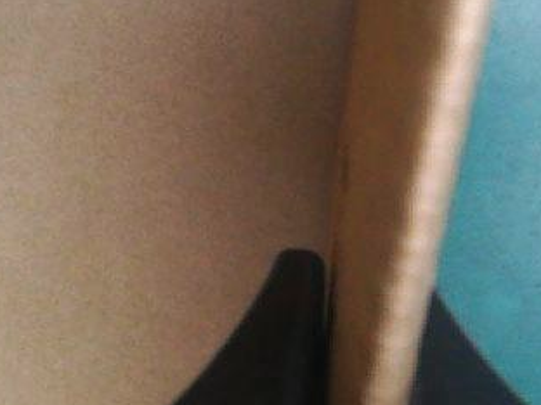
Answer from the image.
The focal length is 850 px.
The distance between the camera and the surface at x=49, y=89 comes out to 17 centimetres.
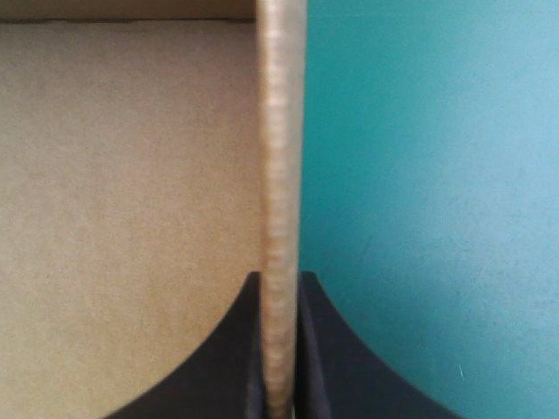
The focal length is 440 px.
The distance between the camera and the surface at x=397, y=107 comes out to 42 centimetres.
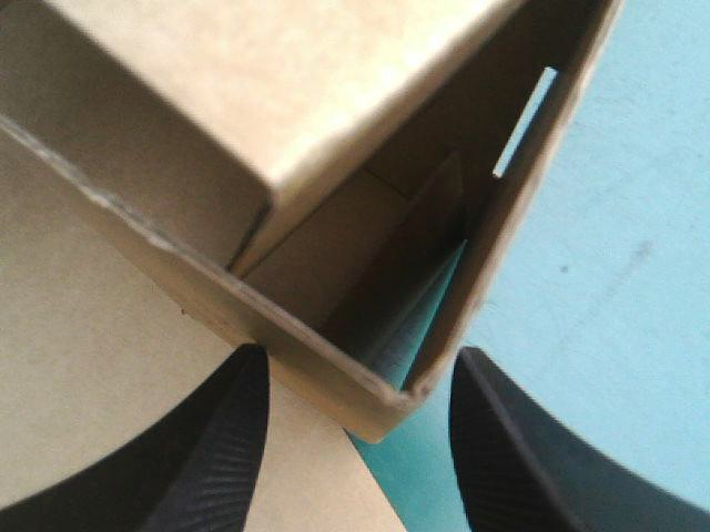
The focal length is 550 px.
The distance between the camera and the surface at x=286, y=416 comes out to 24 centimetres.
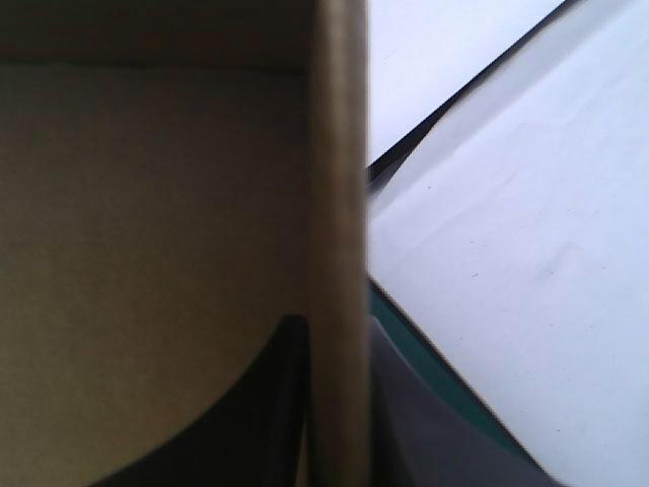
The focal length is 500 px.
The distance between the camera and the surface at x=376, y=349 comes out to 10 centimetres.
